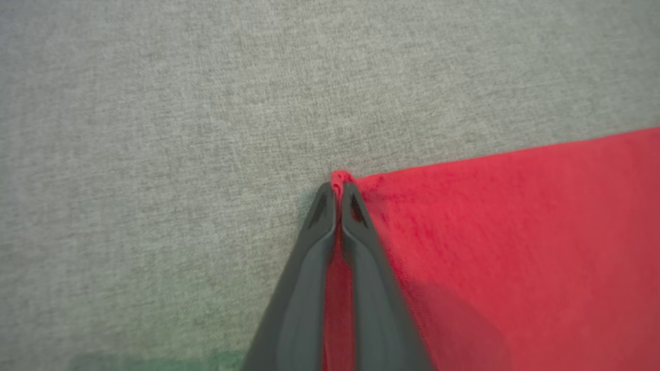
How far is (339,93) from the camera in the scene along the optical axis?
0.318 feet

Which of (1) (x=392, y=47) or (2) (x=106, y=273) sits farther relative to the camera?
(1) (x=392, y=47)

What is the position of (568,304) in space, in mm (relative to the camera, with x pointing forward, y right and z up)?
(87, 84, -43)

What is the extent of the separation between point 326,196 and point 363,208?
0.01 meters

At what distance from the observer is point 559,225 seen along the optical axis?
0.301 feet

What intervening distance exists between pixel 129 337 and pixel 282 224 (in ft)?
0.20

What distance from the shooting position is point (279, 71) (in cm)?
9.7

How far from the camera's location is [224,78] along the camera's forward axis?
95 millimetres

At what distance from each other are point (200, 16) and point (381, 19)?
7.6 centimetres

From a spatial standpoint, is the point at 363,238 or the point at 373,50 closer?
the point at 363,238

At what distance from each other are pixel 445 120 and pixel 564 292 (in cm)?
7.5

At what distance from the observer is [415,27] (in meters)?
0.11

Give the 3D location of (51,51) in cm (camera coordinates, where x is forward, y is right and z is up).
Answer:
(9.4, -11.4, 5.5)

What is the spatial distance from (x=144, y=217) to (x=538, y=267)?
13.8 centimetres

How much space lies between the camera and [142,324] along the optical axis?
8.0 centimetres

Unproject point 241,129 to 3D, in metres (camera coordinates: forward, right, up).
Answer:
(0.092, -0.032, 0.020)

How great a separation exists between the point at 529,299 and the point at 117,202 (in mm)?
146

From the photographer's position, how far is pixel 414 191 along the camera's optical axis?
0.09 metres

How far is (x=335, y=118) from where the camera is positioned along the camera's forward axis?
9.5cm

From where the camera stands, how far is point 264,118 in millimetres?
93

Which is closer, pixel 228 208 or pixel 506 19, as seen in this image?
pixel 228 208
